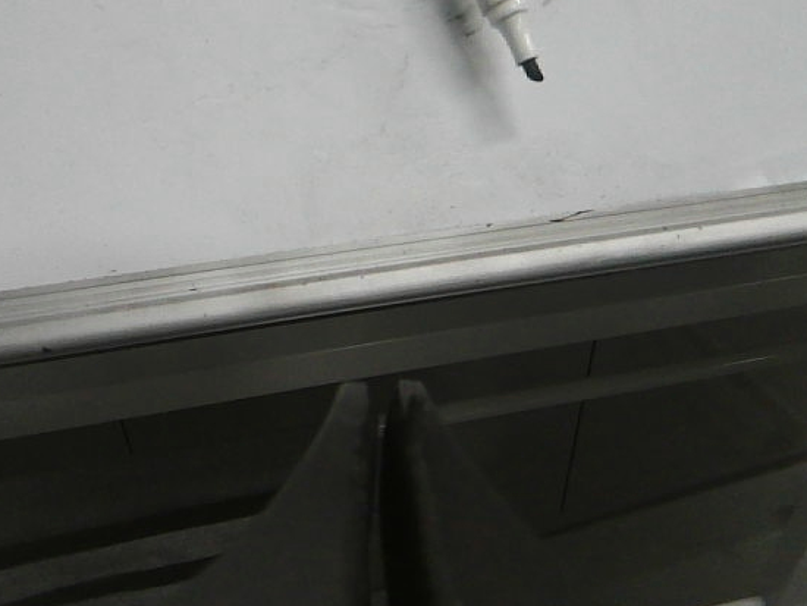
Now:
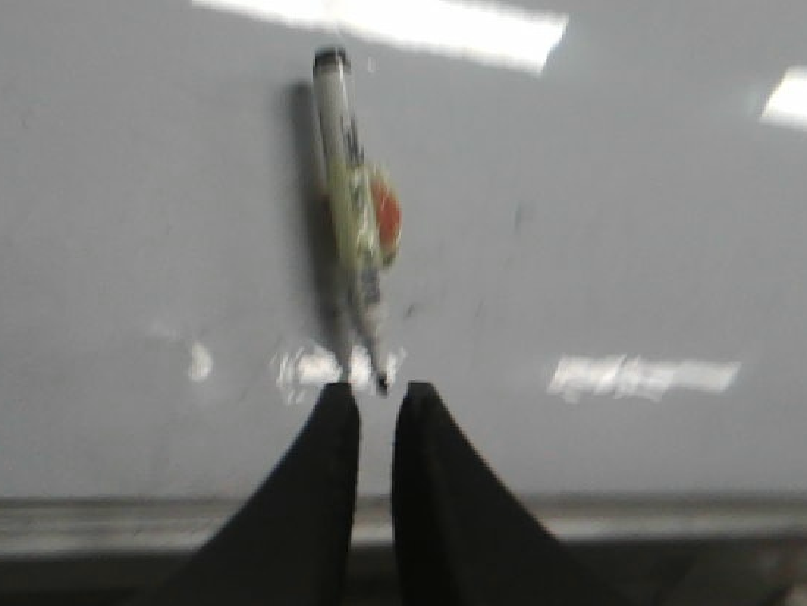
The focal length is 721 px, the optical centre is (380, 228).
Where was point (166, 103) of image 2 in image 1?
out of view
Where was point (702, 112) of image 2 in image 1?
out of view
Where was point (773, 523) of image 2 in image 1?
out of view
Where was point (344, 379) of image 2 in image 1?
[491, 90]
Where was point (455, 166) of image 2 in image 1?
out of view
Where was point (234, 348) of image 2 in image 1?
[358, 78]
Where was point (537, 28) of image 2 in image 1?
out of view
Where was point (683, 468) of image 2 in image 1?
out of view
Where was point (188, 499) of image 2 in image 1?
[351, 244]
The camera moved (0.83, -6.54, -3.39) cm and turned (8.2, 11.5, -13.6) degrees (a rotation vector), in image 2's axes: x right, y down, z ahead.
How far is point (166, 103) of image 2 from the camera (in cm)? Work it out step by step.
In image 1: out of view, so can't triangulate
Estimated depth: about 27.0 cm
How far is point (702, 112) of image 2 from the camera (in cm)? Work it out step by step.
In image 1: out of view, so can't triangulate
Estimated depth: about 36.9 cm
